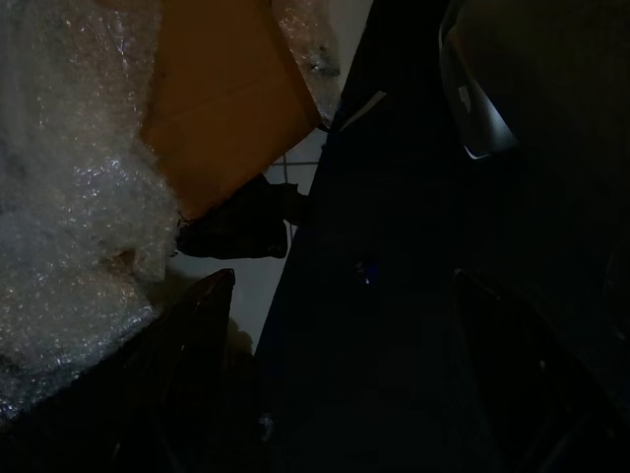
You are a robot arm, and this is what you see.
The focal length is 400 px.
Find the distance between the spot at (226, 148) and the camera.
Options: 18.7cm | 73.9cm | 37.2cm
37.2cm

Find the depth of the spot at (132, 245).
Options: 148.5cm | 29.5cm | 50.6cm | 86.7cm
29.5cm

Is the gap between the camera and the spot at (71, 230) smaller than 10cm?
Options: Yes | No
No

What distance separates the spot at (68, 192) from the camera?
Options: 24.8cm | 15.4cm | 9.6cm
24.8cm

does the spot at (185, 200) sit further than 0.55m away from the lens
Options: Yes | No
No

